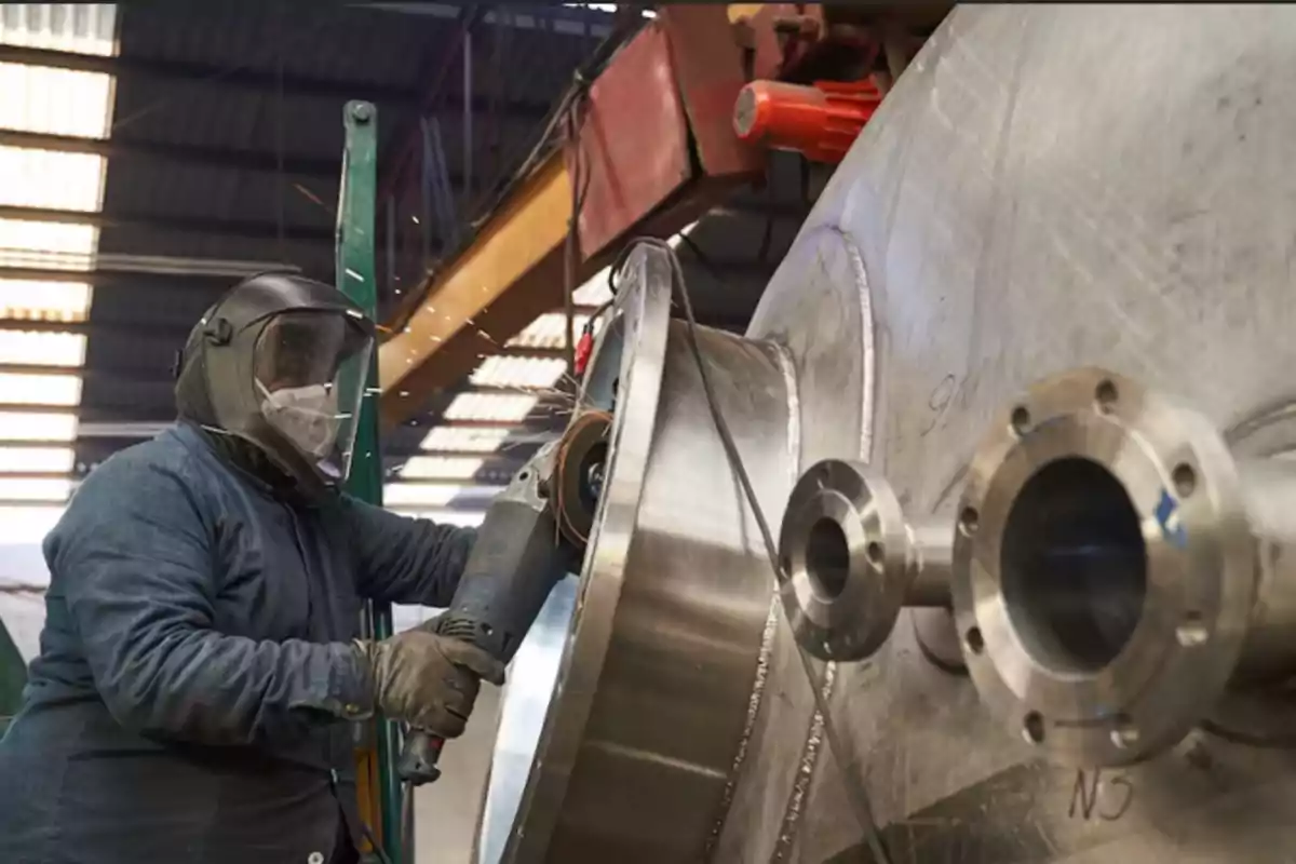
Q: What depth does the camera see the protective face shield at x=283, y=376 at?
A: 264.3cm
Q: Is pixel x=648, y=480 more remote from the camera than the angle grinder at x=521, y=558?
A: Nope
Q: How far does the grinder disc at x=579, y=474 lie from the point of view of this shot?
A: 219.3cm
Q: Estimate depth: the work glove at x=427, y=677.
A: 228.3cm
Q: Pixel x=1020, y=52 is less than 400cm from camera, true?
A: Yep
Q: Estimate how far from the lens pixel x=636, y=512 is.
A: 182.8cm
